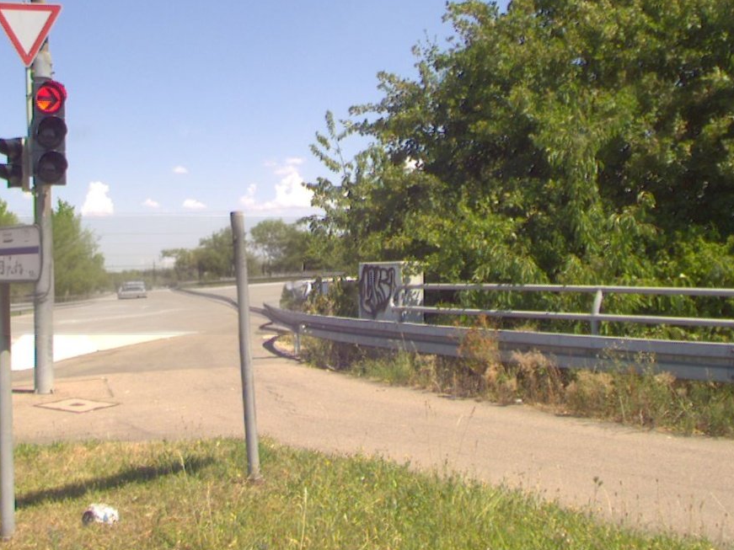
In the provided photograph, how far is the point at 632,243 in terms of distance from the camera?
8.55m

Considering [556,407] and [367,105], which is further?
[367,105]

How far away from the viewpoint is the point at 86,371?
1129cm

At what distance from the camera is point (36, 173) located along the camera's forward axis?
8849 millimetres

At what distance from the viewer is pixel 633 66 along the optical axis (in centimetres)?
1049

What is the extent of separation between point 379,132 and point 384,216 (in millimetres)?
1212

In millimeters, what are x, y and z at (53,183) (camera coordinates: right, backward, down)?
(-3565, -9042, -1007)

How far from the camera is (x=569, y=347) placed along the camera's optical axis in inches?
312

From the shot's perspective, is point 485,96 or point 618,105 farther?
point 485,96

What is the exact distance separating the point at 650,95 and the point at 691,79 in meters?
1.18

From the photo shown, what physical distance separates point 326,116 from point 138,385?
1055cm

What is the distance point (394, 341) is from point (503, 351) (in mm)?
1682

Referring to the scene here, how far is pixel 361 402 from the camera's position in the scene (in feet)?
26.8

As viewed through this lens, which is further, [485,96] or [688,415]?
[485,96]

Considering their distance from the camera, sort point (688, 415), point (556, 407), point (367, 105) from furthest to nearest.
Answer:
point (367, 105) > point (556, 407) > point (688, 415)

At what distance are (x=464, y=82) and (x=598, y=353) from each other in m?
5.96

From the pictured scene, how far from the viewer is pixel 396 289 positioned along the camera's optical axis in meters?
10.4

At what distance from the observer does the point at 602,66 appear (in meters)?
10.4

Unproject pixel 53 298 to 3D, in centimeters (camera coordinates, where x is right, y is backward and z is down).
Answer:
(-165, -421, 12)

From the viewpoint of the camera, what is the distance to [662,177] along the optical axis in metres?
9.88

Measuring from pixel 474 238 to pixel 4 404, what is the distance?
5.54 meters

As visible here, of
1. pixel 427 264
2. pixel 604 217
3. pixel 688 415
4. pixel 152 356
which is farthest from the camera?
pixel 152 356

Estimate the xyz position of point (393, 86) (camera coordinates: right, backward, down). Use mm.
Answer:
(351, -11601, -2529)
